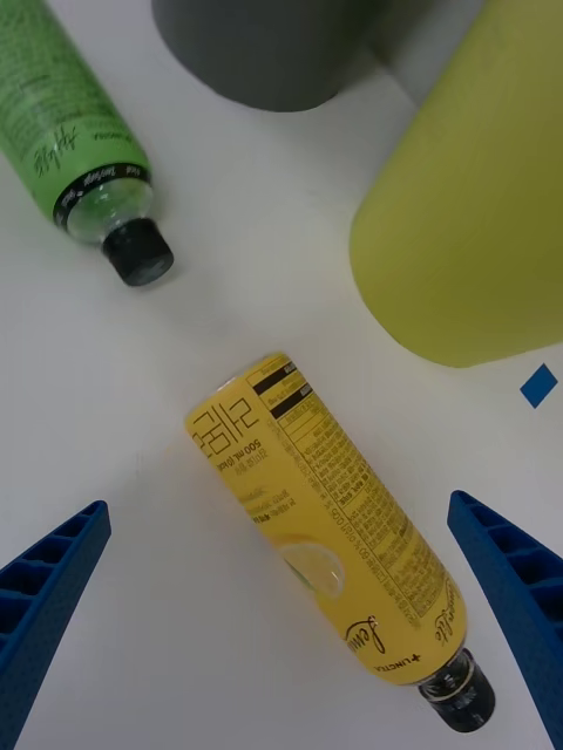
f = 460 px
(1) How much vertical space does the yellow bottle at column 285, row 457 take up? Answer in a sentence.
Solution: It's 0.064 m tall.
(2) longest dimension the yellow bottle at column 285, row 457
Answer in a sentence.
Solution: It's about 0.204 m long.
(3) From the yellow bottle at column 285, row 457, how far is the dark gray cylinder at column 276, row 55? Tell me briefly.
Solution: Roughly 0.259 m in a straight line.
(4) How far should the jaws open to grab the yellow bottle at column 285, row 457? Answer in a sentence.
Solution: I'd say 0.057 m.
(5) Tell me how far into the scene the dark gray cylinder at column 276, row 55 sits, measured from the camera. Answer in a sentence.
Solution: The camera is 0.294 m from the dark gray cylinder at column 276, row 55.
